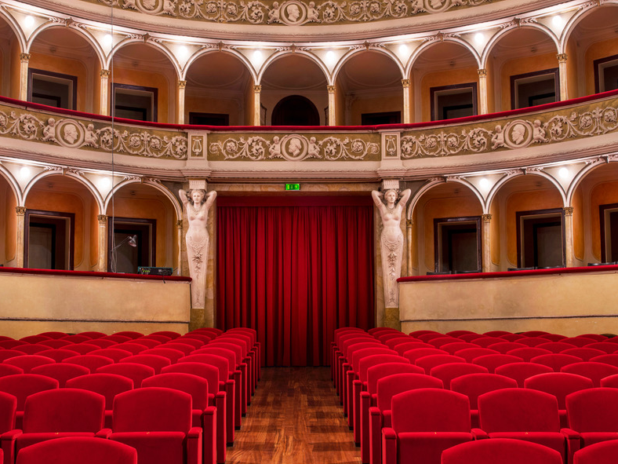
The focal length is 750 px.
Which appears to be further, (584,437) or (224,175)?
(224,175)

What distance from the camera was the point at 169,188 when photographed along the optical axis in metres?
16.4

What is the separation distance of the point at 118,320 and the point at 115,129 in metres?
4.27

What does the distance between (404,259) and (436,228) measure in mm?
2612

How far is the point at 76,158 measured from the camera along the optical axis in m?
15.3

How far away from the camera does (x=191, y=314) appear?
15.5 metres

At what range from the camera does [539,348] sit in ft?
27.3

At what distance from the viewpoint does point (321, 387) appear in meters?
12.3

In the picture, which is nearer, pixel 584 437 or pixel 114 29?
pixel 584 437

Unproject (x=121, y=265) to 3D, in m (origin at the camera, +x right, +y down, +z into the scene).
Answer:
(-4.60, 0.82, 18.35)

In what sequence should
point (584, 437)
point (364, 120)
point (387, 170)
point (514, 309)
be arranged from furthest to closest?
1. point (364, 120)
2. point (387, 170)
3. point (514, 309)
4. point (584, 437)

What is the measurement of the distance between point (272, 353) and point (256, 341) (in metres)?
2.05

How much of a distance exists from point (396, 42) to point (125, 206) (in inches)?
300

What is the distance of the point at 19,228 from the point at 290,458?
10.4 meters

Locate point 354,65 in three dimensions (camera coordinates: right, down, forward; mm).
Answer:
(1143, -4149, 18535)

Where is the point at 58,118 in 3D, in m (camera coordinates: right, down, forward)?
(-5.14, -2.32, 15.18)

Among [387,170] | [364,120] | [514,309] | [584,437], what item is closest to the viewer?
[584,437]

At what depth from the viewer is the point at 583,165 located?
49.9 ft

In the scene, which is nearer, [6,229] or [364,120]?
[6,229]

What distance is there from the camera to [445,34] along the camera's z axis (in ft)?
56.8

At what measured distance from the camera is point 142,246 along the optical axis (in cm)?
1846

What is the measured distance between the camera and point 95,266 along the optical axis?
16.7 meters

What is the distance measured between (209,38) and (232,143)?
2.84 meters
